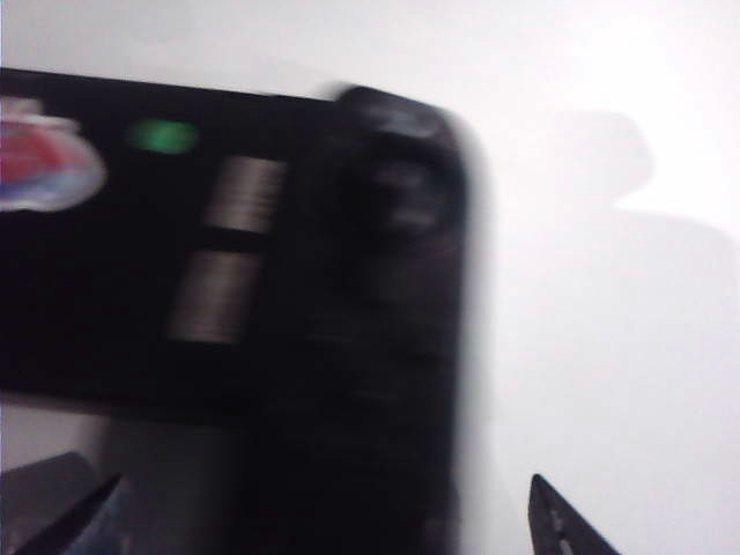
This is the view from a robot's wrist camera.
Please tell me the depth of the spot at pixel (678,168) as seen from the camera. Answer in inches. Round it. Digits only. 6
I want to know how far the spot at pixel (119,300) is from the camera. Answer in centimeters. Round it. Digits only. 10
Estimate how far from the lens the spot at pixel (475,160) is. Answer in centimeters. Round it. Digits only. 15
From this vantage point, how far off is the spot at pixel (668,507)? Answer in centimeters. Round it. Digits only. 11
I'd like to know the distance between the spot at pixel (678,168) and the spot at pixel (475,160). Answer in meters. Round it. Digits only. 0.06
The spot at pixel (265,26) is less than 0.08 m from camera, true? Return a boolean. False
